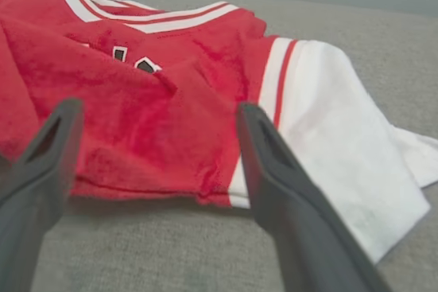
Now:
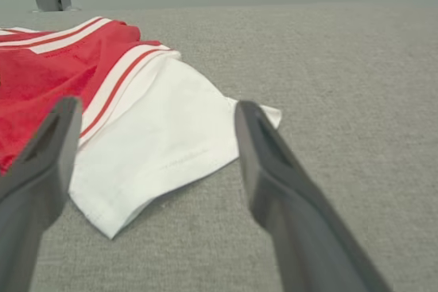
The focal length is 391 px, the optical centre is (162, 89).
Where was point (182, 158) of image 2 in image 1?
[346, 191]
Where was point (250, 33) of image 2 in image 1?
[392, 43]
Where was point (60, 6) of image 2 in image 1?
out of view
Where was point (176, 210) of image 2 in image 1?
hidden
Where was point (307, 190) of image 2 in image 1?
on the gripper
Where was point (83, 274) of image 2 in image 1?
out of view
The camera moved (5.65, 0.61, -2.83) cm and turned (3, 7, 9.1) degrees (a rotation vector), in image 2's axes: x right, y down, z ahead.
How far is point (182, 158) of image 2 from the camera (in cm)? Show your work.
Match in image 1: (346, 191)
Lens distortion: small
With the camera's turn undone = (346, 191) rotated by (-3, -7, -9.1) degrees = (307, 182)
Shift in x = 307 - 182 = 125 px
Pixels from centre = 307 - 162 = 145 px
Depth = (focal length * move right - pixels from centre * move ahead) / shift = (391 * 5.65 - 145 * (-2.83)) / 125 = (2209.15 - (-410.35)) / 125 = 2619.5 / 125 = 21.0 cm
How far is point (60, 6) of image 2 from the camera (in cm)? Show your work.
Match in image 1: out of view, so can't triangulate
Depth ≈ 73.1 cm
